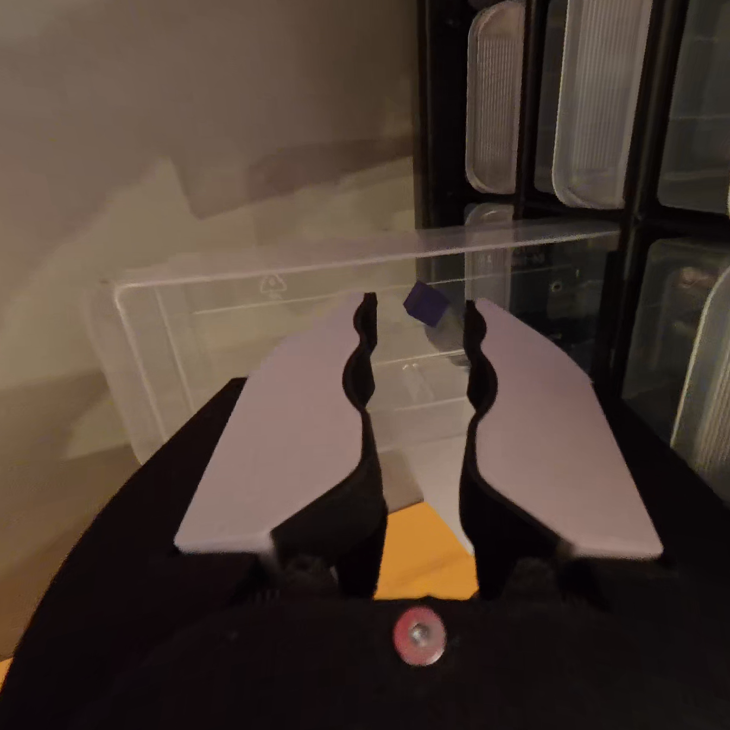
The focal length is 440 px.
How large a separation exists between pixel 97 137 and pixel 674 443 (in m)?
0.195

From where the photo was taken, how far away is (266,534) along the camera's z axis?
67 millimetres

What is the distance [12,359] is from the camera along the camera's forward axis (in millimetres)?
177

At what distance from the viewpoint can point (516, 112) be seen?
0.131 m

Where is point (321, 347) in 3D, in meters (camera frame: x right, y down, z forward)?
(-0.009, -0.005, 0.104)

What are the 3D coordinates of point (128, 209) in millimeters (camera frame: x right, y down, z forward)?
(-84, -57, 166)

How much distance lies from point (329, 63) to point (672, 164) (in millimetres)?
131

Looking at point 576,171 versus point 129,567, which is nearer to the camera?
point 129,567

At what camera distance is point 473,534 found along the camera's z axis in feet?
0.253

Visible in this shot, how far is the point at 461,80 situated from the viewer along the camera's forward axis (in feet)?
0.519

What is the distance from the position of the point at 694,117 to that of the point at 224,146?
0.150 metres

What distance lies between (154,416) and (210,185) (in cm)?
9.8

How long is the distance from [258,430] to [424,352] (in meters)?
0.136

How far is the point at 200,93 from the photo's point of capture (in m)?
0.156

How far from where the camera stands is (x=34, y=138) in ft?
0.493

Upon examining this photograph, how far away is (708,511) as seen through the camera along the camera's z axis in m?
0.063

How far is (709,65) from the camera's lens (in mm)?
76

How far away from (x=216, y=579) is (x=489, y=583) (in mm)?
139

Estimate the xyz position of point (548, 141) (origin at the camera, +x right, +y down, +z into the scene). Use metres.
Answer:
(0.056, -0.069, 0.123)
